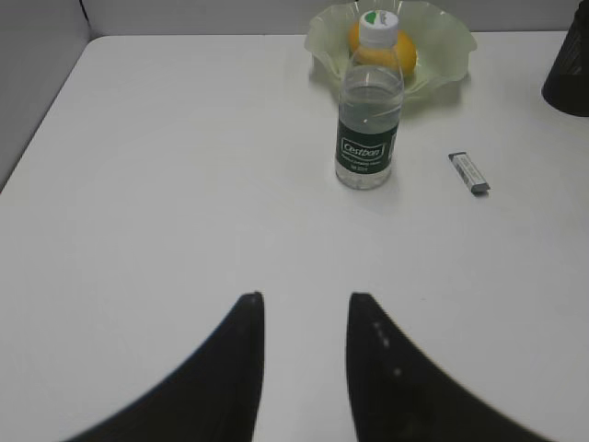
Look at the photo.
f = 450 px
If you packed items into a bag while scanning the picture left to right, would the eraser go in after the bottle at (368, 110)?
A. yes
B. no
A. yes
Told to pick the object farther left in the photo, which should the robot choose: the bottle at (368, 110) or the eraser?
A. the bottle
B. the eraser
A. the bottle
